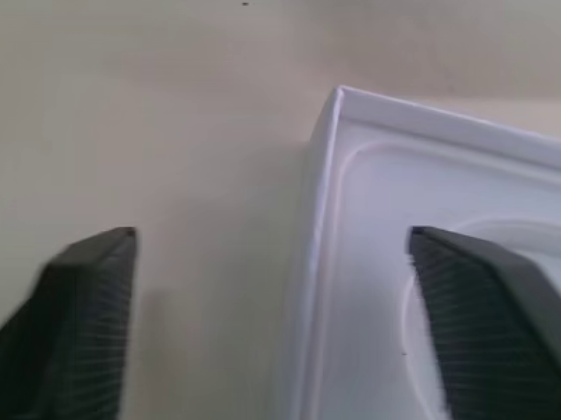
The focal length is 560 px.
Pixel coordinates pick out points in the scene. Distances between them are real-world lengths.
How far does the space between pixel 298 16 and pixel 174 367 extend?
106 mm

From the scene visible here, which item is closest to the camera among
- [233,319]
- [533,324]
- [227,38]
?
[533,324]

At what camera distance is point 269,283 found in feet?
0.380

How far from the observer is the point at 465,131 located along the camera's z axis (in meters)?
0.143

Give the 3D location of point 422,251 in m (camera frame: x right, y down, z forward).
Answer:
(0.025, 0.007, 0.102)

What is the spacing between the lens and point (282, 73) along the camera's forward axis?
0.149m

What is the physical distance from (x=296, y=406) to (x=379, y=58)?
10.0 cm

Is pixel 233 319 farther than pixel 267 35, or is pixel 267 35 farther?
pixel 267 35

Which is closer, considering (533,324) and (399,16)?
(533,324)

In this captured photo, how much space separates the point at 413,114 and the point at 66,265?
9.6cm

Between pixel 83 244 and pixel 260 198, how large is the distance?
0.047 m

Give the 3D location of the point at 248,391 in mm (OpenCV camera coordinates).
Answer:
(-6, 34, 103)

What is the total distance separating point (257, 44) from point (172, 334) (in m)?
0.085

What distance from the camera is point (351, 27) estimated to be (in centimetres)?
16.4

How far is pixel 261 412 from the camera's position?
0.103 metres

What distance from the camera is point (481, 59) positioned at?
168 mm

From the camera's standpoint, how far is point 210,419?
99 millimetres

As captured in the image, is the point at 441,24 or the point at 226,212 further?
the point at 441,24

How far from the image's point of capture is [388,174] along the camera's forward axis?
13.9 cm

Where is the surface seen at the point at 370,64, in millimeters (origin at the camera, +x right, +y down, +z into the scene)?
(25, -41, 158)

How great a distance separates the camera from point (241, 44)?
0.152 meters

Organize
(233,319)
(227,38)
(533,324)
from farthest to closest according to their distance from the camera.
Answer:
(227,38), (233,319), (533,324)

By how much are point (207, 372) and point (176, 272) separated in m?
0.022
